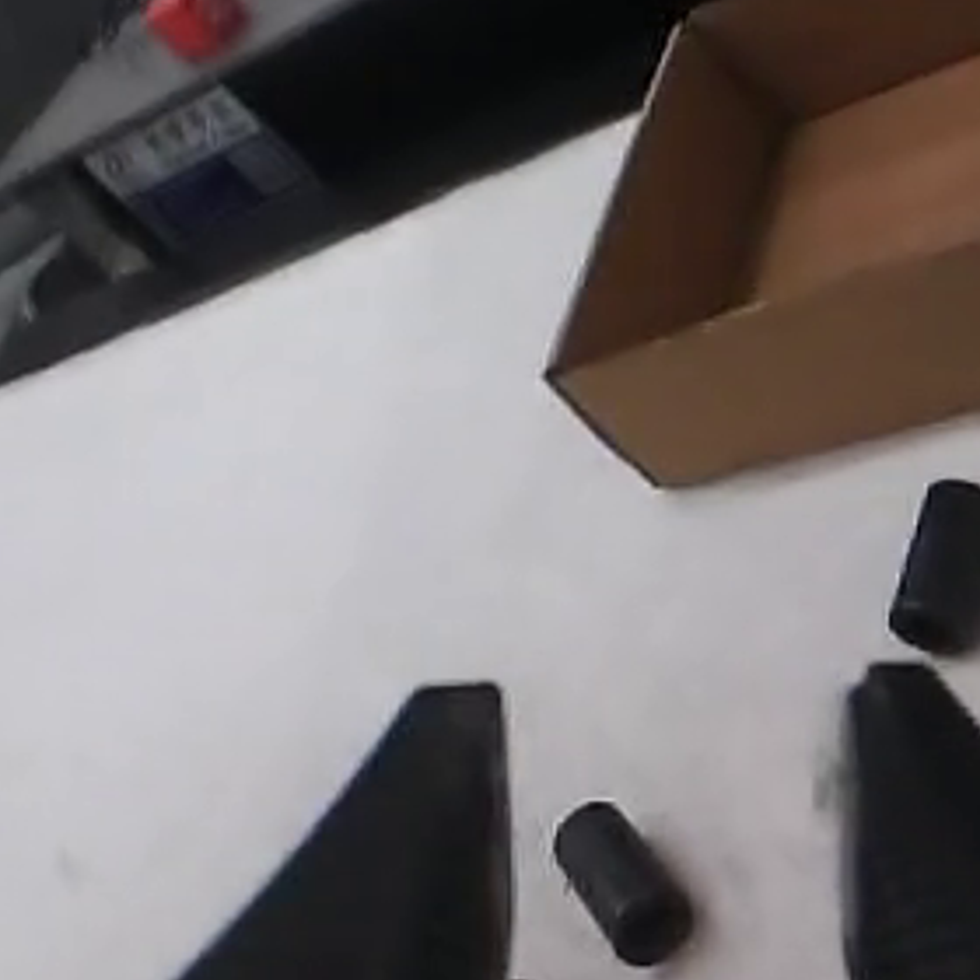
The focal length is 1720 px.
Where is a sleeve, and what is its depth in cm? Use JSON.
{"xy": [624, 880], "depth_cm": 33.9}
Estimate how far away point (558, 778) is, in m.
0.391
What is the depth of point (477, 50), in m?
0.793
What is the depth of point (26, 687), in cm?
58.3
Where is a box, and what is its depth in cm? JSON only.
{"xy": [876, 351], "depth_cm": 39.2}
